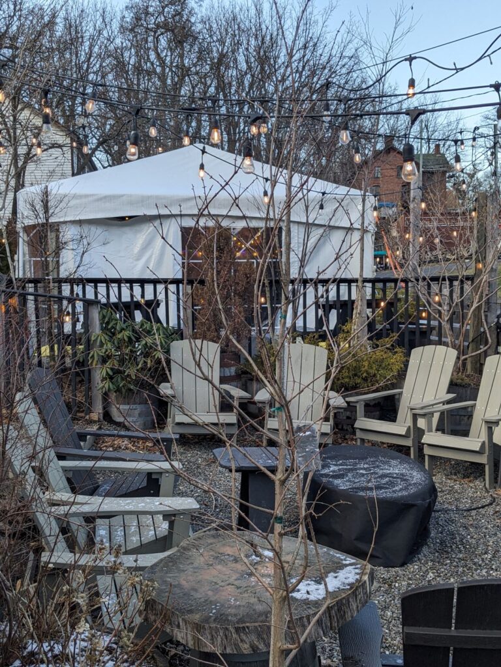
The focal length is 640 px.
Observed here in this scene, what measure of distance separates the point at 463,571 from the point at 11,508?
266 centimetres

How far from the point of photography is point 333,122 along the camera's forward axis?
6.14m

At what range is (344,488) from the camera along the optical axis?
3996mm

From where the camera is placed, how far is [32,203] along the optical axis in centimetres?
1071

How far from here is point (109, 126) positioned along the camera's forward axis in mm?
21266

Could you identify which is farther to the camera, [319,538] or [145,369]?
[145,369]

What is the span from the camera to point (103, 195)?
10.2m

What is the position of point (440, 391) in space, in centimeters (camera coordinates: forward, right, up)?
(597, 177, -54)

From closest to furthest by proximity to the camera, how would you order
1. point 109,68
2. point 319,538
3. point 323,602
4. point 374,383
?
1. point 323,602
2. point 319,538
3. point 374,383
4. point 109,68

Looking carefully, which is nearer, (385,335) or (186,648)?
(186,648)

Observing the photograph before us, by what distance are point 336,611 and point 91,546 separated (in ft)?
4.30

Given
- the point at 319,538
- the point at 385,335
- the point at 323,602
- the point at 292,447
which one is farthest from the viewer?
the point at 385,335

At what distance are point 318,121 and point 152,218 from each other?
3.09m

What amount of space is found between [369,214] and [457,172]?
4110 mm

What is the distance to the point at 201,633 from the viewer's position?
216 cm

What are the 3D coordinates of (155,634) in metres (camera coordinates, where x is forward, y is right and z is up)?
(2.41, -0.36, -1.13)

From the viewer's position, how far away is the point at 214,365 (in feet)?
20.9

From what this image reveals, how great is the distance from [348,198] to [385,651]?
8611 mm

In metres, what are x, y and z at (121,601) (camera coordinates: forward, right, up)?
(2.43, -0.49, -1.02)

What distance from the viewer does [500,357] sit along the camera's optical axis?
220 inches

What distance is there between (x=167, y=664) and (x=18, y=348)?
1785 mm

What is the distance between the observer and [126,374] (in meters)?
6.73

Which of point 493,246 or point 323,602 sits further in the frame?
point 493,246
